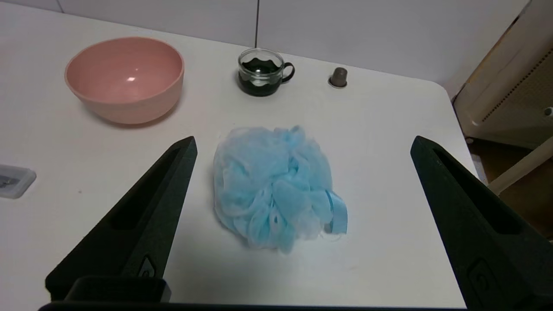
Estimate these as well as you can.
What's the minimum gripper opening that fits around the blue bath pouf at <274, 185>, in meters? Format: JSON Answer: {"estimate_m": 0.121}
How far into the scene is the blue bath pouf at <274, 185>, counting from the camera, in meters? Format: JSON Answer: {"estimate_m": 0.258}
